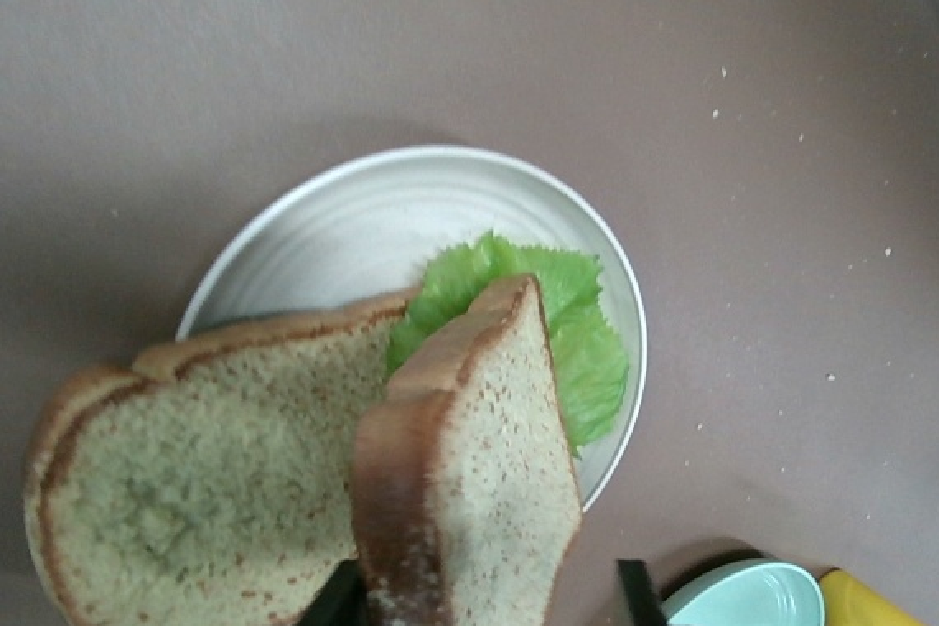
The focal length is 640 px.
the slice @ (188, 509) left/right of gripper: Left
the lettuce offset left or right of the gripper: Right by 3.5cm
gripper translation to the plate @ (356, 233): Left by 5.3cm / up by 9.8cm / forward by 7.5cm
Up or down in image to aim the jaws at the lettuce: Up
the lettuce along-axis offset from fingertips: 11.7cm
the slice @ (188, 509) z distance from camera: 19.4cm
